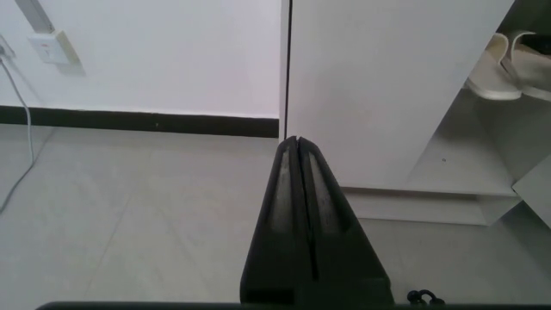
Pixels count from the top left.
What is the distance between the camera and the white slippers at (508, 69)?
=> about 482 mm
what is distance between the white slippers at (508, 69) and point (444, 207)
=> about 369 mm
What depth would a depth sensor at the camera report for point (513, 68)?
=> about 481 mm
